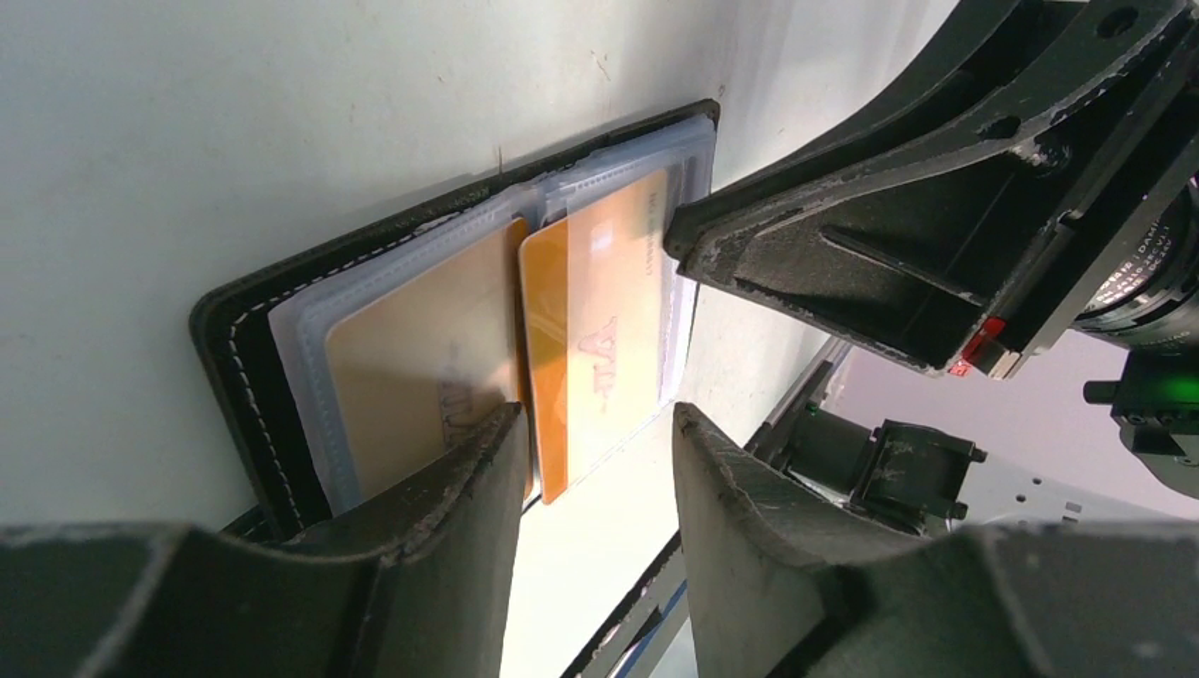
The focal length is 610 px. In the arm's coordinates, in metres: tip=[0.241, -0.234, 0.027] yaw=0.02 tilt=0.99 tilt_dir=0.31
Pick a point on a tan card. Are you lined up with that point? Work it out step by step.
Tan card: at (426, 366)
Spot straight below the gripper: (550, 392)
Offset right in the picture ≈ -0.034 m
Offset up in the picture ≈ 0.031 m
Picture right, in the arm's axes = (cos(yaw), sin(yaw)) = (cos(0.02), sin(0.02)) = (1.000, 0.020)
Picture up, in the arm's axes = (-sin(yaw), cos(yaw)) = (-0.020, 1.000)
Move = offset right × picture right + offset up × picture up = -0.034 × (1.000, 0.020) + 0.031 × (-0.020, 1.000) = (-0.035, 0.030) m
New position = tip + move = (0.241, -0.234) + (-0.035, 0.030) = (0.206, -0.204) m
Distance to move = √((-0.035)² + 0.030²) = 0.046 m
Lined up (within 0.02 m)? 0.046 ≥ 0.02, so no
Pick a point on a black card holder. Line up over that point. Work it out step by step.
Black card holder: at (231, 328)
Spot straight below the gripper: (550, 392)
Offset right in the picture ≈ -0.062 m
Offset up in the picture ≈ 0.054 m
Picture right, in the arm's axes = (cos(yaw), sin(yaw)) = (cos(0.02), sin(0.02)) = (1.000, 0.020)
Picture up, in the arm's axes = (-sin(yaw), cos(yaw)) = (-0.020, 1.000)
Move = offset right × picture right + offset up × picture up = -0.062 × (1.000, 0.020) + 0.054 × (-0.020, 1.000) = (-0.063, 0.053) m
New position = tip + move = (0.241, -0.234) + (-0.063, 0.053) = (0.178, -0.181) m
Distance to move = √((-0.063)² + 0.053²) = 0.082 m
Lined up already (within 0.02 m)? 0.082 ≥ 0.02, so no
